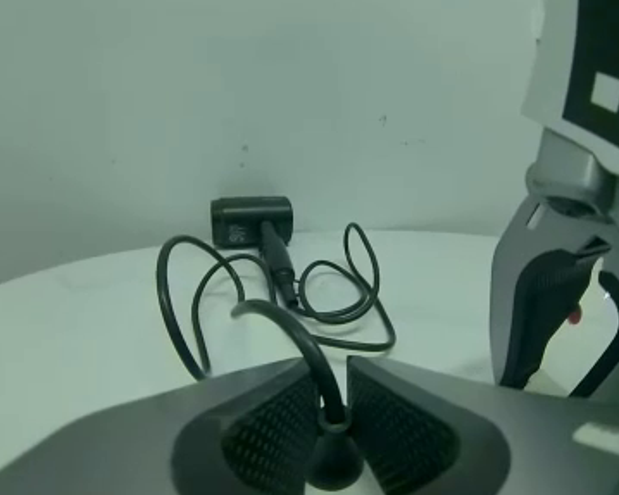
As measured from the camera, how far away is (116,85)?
29.9 cm

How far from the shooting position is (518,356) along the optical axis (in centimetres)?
11.5

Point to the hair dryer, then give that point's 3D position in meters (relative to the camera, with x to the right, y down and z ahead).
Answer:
[252,216], at (-0.080, -0.043, 0.362)

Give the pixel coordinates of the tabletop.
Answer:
(38,342)

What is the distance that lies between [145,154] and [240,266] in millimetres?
233

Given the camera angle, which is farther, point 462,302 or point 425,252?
point 425,252

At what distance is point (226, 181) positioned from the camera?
0.40 metres

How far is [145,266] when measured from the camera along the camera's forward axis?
31.0cm

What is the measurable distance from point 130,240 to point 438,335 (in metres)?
0.46

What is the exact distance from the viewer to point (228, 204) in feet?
1.18

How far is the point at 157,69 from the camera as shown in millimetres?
308

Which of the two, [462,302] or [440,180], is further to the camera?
[440,180]

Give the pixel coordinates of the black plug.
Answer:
[328, 456]

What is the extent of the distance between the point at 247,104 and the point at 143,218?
0.800 ft

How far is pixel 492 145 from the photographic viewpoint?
50.2cm

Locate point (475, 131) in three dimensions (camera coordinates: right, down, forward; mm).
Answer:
(366, -254, 477)

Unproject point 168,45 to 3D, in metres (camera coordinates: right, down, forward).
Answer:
(-0.215, -0.292, 0.297)

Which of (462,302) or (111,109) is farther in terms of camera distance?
(111,109)

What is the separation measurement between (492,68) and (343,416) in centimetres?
70.1

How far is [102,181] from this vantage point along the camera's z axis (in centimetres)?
34.6
